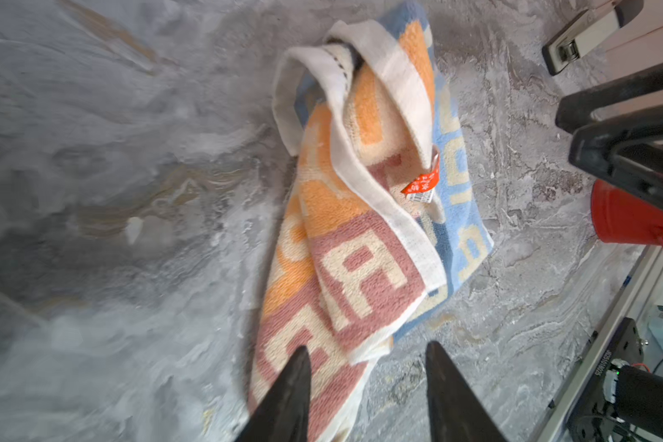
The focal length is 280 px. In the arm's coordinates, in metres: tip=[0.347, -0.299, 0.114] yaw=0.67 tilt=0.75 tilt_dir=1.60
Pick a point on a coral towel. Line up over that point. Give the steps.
Coral towel: pixel (374, 253)
Going straight down, the gripper lands at: (295, 304)
Offset right in the image ≈ 0.032 m
Offset up in the image ≈ 0.028 m
Image right, in the arm's axes = (cos(yaw), sin(yaw)) = (cos(0.67), sin(0.67)) = (0.784, 0.621)
Image up, in the arm's axes = (-sin(yaw), cos(yaw)) = (-0.621, 0.784)
Move = offset right * image right + offset up * image up = 0.032 * (0.784, 0.621) + 0.028 * (-0.621, 0.784) = (0.008, 0.042) m
Goal = tip + move = (0.347, -0.299) + (0.008, 0.042) = (0.355, -0.257) m
Distance to move = sqrt(0.008^2 + 0.042^2) = 0.043 m
Lined up already (within 0.02 m)? 0.043 >= 0.02, so no
